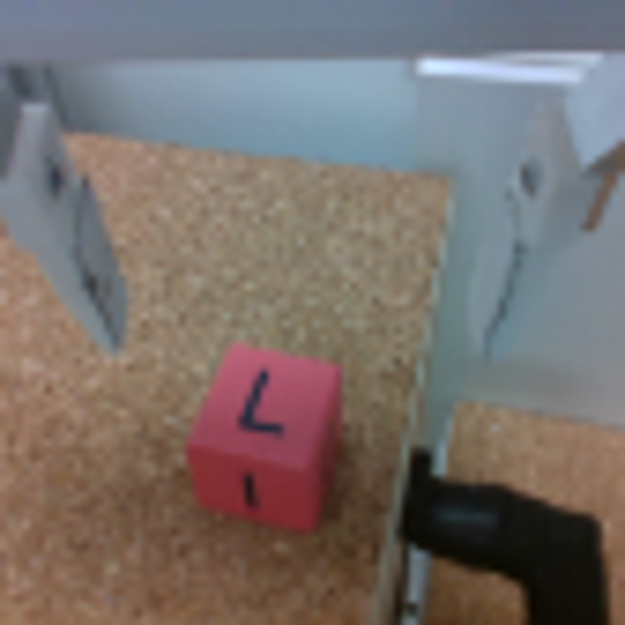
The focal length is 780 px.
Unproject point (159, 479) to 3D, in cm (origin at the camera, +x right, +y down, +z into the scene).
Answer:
(-4.7, 4.9, 23.2)

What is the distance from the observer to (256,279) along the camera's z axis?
28.4 centimetres

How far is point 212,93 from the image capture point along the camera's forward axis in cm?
52.8

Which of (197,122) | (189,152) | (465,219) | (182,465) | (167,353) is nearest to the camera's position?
(182,465)

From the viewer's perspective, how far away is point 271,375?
0.212 metres

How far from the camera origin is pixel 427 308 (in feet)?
0.890

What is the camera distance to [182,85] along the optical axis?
1.739 feet

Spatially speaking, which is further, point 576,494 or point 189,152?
point 576,494

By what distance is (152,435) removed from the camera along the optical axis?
242mm

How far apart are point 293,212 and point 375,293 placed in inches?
2.12

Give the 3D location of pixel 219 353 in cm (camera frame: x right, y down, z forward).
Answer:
(-3.4, 1.3, 26.2)

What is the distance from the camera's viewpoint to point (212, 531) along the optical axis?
0.220m

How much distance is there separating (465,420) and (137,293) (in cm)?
28.3

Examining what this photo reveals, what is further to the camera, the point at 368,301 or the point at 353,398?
the point at 368,301

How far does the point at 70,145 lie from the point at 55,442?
0.502 ft

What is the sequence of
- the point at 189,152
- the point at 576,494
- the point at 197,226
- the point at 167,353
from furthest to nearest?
1. the point at 576,494
2. the point at 189,152
3. the point at 197,226
4. the point at 167,353

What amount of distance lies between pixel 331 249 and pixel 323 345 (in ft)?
0.151

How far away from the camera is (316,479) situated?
201 millimetres

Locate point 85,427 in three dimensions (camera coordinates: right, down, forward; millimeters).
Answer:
(-73, 36, 244)

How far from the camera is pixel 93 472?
0.234 metres

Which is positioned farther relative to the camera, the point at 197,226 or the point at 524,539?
the point at 197,226

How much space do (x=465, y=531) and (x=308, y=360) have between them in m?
0.107
